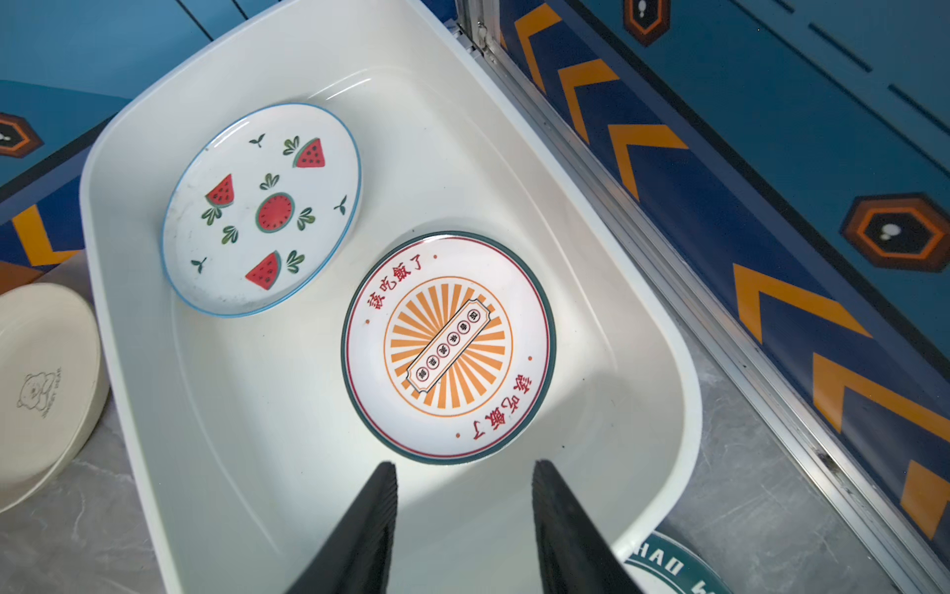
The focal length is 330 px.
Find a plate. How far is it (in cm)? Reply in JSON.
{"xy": [265, 196], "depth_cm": 32.2}
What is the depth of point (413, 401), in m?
0.282
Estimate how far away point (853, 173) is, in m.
0.179
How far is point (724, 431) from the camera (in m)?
0.253
